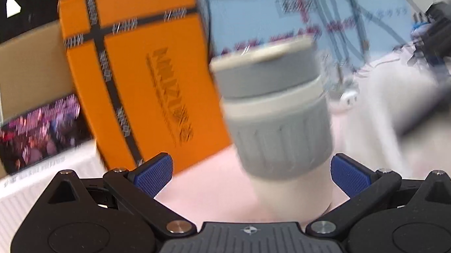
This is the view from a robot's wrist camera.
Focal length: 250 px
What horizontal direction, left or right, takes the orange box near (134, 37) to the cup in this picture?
Right.

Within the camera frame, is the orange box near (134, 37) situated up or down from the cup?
Up.

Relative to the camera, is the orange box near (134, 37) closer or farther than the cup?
Farther.

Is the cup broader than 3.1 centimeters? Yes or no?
Yes.

